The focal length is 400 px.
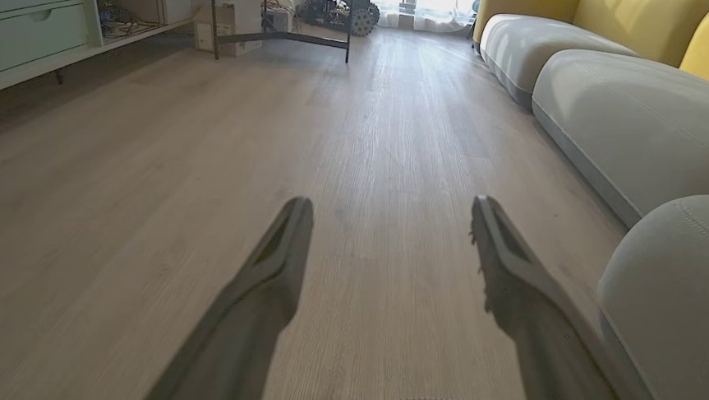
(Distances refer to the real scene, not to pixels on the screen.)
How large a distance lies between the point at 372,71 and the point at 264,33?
0.644 m

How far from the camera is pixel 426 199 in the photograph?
43.71 inches

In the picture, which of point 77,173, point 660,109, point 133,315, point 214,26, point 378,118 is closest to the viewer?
point 133,315

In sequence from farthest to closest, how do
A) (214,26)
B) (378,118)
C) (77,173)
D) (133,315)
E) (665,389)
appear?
(214,26), (378,118), (77,173), (133,315), (665,389)

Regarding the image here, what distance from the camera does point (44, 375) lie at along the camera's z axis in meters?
0.644

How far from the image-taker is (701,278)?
464 millimetres

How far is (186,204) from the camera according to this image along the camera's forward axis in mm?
1025

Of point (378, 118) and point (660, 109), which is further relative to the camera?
point (378, 118)

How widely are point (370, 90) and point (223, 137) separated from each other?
0.818 meters

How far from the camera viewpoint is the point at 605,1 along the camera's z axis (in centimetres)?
212.0

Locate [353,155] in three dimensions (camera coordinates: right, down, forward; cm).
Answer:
(-0.3, -14.5, 131.3)

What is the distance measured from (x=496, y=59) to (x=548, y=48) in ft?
1.852

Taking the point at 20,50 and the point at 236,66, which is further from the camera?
the point at 236,66

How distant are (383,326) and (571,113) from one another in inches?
40.11

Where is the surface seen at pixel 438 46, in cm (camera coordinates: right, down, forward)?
(64.0, -118.4, 298.8)

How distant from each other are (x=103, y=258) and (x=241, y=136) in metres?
0.619

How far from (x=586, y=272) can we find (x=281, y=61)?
73.61 inches

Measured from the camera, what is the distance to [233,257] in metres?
0.879

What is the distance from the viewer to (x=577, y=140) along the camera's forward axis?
1247 millimetres

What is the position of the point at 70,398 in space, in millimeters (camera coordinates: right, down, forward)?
(-393, 275, 619)

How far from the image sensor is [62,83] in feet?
5.404

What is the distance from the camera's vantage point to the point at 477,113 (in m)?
1.753

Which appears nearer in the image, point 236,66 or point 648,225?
point 648,225
